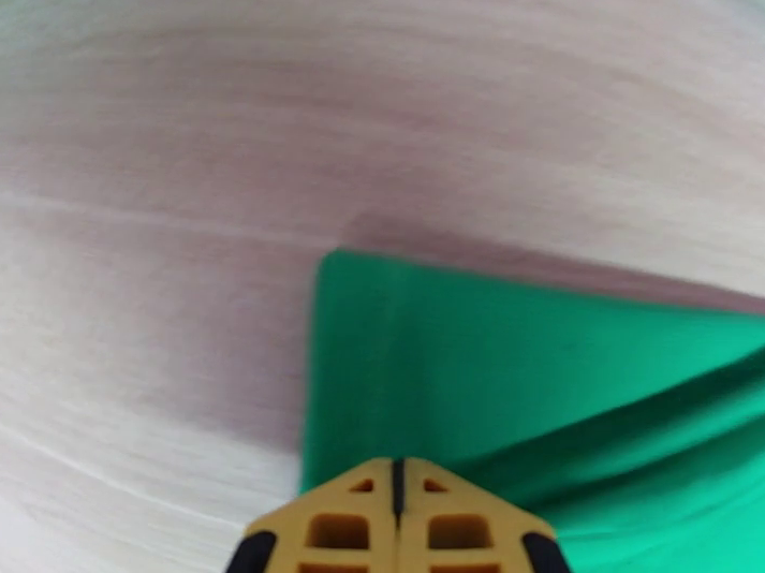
- Forward gap along the tool axis between gripper tips and the green cloth located at x=655, y=428?
- 15 mm
- For this frame, decide whether the end effector is aligned with the green cloth located at x=655, y=428 to within 40 mm.
- no
